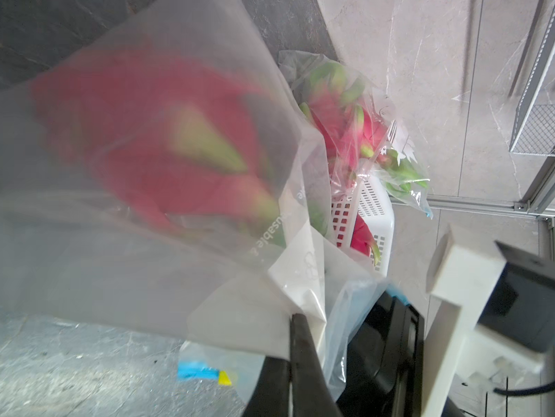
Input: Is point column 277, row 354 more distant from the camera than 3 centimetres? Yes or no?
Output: yes
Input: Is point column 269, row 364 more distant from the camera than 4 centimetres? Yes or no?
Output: yes
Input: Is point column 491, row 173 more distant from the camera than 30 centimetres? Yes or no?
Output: yes
